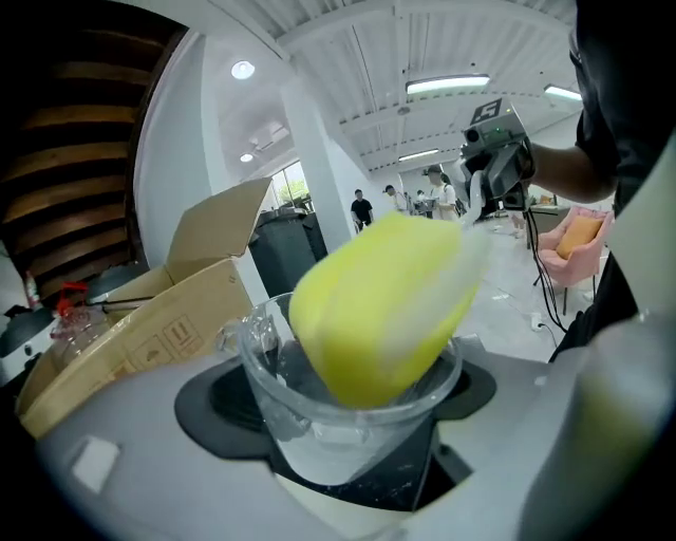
[request] Tell me the distance from the camera to the spot at (324,151).
[reply] Depth: 107.0 centimetres.
[request] Tell me which of the spot at (217,184) and the spot at (429,144) sits nearer to the lens.
[reply] It's the spot at (217,184).
[request] Which one is closer up, the spot at (378,169) or the spot at (310,140)?
[reply] The nearer one is the spot at (310,140).
